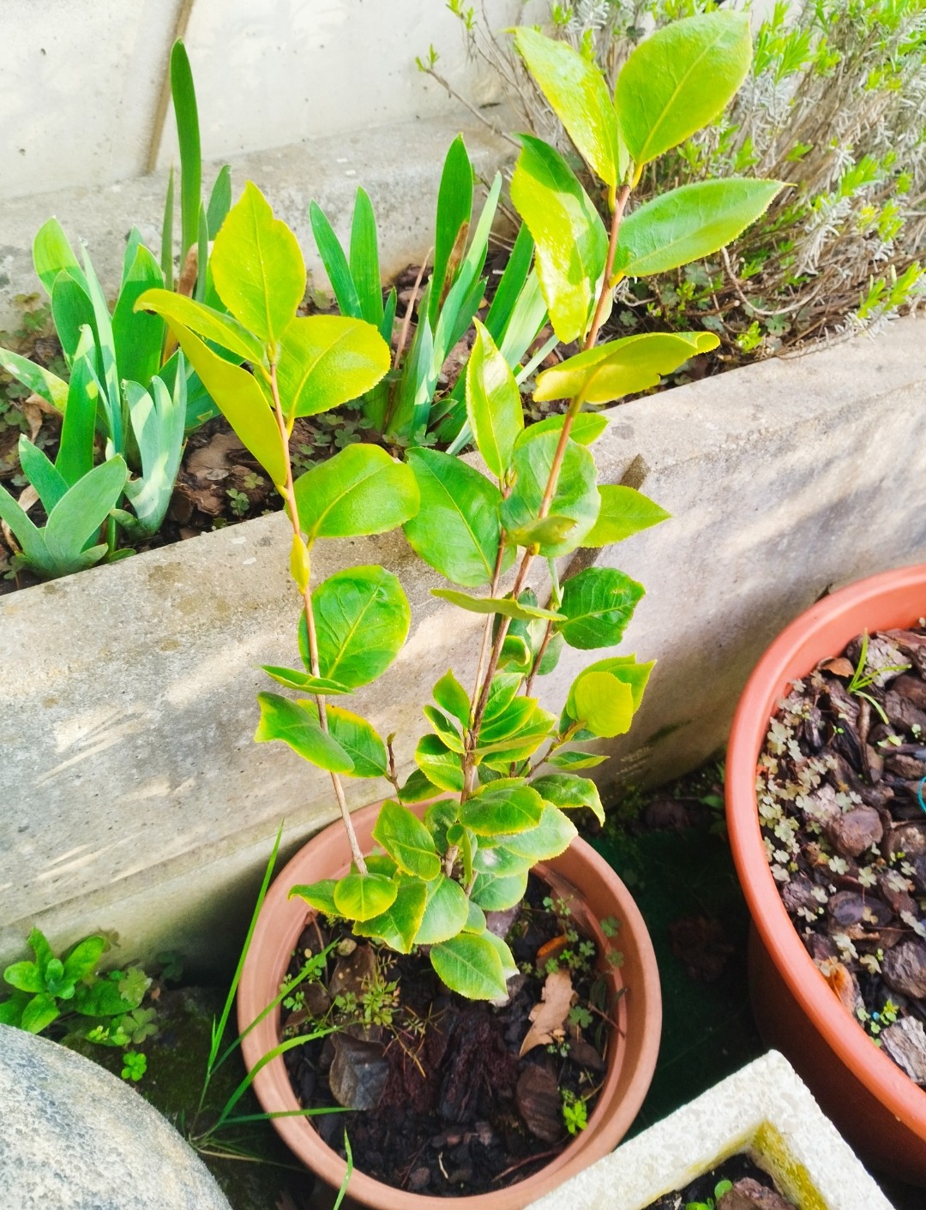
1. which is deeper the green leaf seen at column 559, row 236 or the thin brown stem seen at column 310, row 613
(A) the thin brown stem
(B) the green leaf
(A) the thin brown stem
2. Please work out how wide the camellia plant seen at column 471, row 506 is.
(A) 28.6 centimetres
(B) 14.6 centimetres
(A) 28.6 centimetres
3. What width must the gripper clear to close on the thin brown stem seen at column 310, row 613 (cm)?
0.4 centimetres
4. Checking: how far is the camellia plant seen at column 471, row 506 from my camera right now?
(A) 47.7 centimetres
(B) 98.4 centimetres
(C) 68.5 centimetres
(C) 68.5 centimetres
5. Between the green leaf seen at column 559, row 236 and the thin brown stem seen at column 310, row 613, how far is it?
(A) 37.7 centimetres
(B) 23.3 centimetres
(B) 23.3 centimetres
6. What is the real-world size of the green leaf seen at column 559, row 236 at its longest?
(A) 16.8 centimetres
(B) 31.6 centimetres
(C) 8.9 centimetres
(C) 8.9 centimetres
